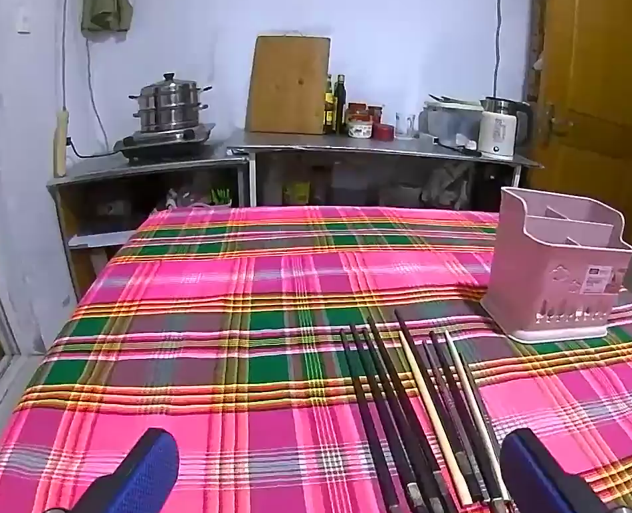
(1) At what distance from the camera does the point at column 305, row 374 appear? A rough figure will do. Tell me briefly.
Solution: 0.3 meters or so.
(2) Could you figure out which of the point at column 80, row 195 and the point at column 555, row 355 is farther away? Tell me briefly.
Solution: The point at column 80, row 195.
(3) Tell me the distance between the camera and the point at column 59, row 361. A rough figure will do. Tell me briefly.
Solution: The point at column 59, row 361 sits about 0.3 meters away.
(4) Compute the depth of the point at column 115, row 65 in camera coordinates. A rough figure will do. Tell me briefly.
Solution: 1.5 meters from the camera.
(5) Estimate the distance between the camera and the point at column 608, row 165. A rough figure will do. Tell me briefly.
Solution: 1.6 meters, roughly.
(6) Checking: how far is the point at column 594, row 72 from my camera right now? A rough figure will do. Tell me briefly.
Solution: 1.4 meters from the camera.
